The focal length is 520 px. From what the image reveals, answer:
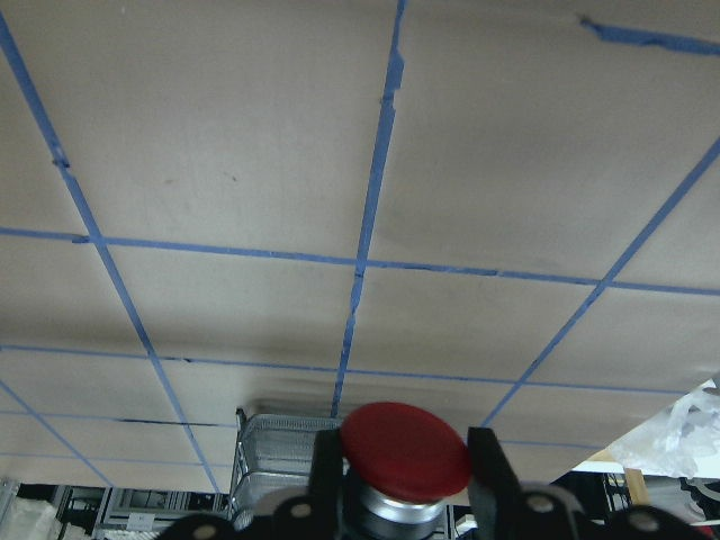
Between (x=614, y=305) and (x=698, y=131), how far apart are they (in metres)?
0.225

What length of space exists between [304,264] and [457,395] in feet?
1.159

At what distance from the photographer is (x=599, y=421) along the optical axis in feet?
2.635

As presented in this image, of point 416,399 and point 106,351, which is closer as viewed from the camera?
point 106,351

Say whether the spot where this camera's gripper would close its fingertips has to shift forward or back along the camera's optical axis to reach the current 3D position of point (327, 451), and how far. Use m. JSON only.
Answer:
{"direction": "back", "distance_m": 0.019}

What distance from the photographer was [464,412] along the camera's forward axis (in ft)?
2.578

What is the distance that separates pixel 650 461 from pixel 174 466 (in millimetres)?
913

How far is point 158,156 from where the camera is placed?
392 millimetres

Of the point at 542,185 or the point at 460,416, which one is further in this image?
the point at 460,416

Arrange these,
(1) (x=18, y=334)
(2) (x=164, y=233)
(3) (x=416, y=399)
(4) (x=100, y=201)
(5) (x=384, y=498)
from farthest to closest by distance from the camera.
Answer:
(3) (x=416, y=399), (1) (x=18, y=334), (2) (x=164, y=233), (4) (x=100, y=201), (5) (x=384, y=498)

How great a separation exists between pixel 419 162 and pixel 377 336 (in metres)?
0.267

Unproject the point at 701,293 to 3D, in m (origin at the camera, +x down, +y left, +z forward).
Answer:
(0.021, -0.338, 0.519)

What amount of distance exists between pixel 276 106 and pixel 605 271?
0.340 meters

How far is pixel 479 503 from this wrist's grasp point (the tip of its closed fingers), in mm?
30

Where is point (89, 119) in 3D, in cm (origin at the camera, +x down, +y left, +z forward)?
(-10.7, 19.2, 36.6)

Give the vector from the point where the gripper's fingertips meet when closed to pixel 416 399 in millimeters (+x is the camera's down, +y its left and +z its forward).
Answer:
(127, -65, 593)

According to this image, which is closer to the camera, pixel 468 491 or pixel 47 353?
pixel 468 491

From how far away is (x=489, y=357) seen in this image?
64.0 centimetres

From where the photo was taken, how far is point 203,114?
36.0 cm

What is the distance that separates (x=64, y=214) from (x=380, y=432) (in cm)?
40.7

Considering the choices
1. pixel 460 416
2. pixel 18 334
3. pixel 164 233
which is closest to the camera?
pixel 164 233

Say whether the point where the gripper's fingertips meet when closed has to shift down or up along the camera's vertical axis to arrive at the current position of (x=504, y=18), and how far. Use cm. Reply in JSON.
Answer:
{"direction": "up", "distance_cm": 20.4}

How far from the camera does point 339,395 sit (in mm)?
745

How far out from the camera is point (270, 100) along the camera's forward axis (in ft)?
1.146

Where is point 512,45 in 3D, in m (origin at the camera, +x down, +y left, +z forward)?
(-0.137, -0.090, 0.314)

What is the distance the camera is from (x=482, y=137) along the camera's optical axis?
0.370 meters

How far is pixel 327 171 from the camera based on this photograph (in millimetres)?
400
